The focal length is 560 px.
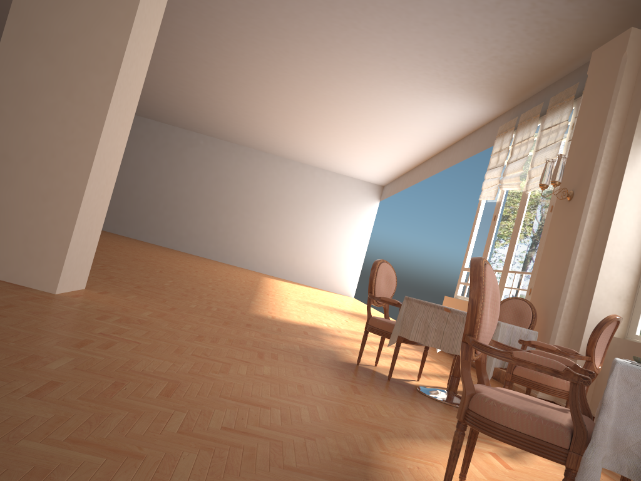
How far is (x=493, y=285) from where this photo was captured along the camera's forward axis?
7.29 feet

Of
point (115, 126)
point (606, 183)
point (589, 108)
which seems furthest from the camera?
point (589, 108)

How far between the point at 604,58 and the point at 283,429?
468 cm

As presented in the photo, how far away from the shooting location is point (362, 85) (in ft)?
32.1

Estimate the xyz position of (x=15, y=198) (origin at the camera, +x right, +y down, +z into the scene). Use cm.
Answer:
(-228, -37, 415)

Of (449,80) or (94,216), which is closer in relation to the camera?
(94,216)

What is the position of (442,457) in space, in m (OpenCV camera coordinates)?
(0.58, 1.00, 2.64)

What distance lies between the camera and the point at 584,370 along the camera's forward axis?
2220 mm

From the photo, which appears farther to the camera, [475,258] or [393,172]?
[393,172]

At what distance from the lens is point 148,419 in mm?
2079

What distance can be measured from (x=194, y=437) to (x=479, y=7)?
586cm

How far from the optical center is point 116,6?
423 cm

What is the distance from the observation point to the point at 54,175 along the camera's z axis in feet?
13.7

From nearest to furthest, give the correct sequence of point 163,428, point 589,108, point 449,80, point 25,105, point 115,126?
1. point 163,428
2. point 25,105
3. point 115,126
4. point 589,108
5. point 449,80

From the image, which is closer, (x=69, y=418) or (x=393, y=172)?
(x=69, y=418)

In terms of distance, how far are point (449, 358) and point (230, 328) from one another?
144 inches

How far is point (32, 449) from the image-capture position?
1588 millimetres

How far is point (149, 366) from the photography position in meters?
2.83

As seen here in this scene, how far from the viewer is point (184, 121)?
57.2 ft

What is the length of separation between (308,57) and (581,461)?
334 inches

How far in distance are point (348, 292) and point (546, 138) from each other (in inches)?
495

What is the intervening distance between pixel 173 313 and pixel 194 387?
222cm

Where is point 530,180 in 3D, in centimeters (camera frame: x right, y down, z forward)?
(271, -86, 717)
